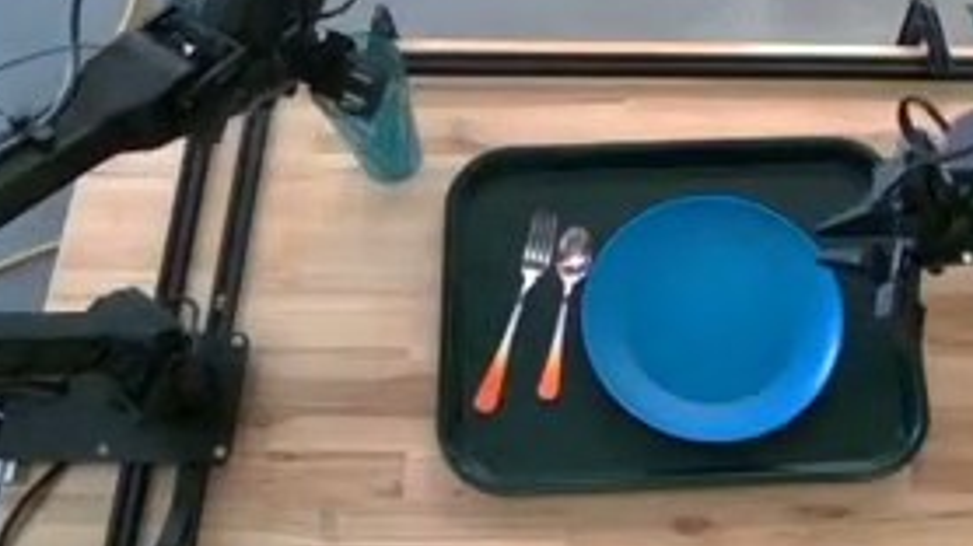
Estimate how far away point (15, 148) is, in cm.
71.0
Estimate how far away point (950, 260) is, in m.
0.872
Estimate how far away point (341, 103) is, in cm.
93.7
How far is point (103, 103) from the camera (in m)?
0.742
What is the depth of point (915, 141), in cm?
91.6
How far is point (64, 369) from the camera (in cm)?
84.2
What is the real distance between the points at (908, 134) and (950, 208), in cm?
9.0
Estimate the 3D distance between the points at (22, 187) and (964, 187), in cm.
66.3
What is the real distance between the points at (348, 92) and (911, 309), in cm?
49.2
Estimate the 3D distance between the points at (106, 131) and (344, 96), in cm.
22.4
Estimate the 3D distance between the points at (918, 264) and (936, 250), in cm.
2.2
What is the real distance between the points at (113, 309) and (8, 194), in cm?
22.4
